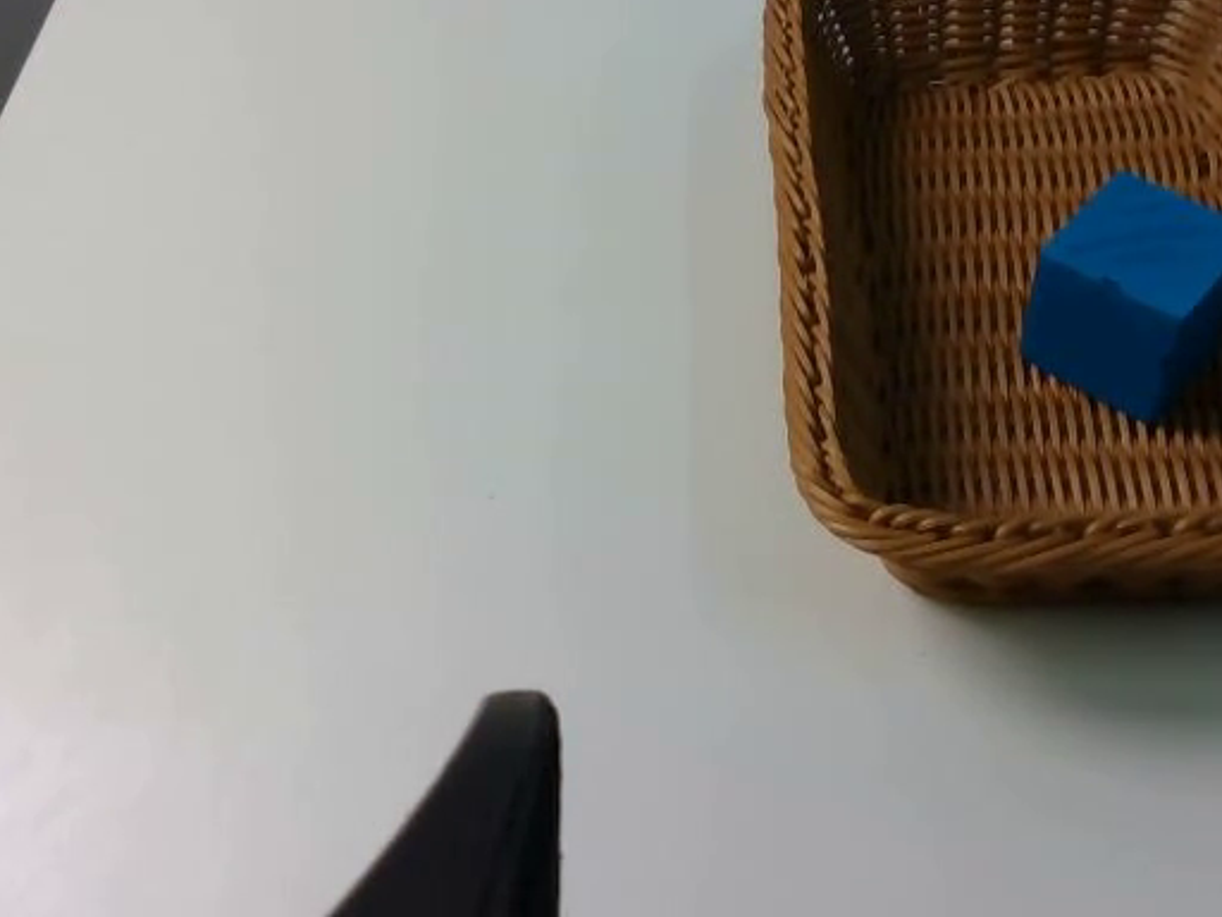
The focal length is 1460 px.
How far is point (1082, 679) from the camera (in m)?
0.445
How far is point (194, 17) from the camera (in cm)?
72.7
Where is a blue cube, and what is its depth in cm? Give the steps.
Location: (1137, 294)
Edge pixels: (1089, 395), (1176, 191)
Size in the image = √((1176 - 1089)² + (395 - 191)²) = 222 px
Actual size ≈ 7.3 cm
Distance from the camera = focal length × actual size / size in the image = 1460 × 7.3 / 222 = 48.0 cm
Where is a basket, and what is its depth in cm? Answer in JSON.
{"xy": [810, 273], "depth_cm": 47.5}
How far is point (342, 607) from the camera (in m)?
0.485
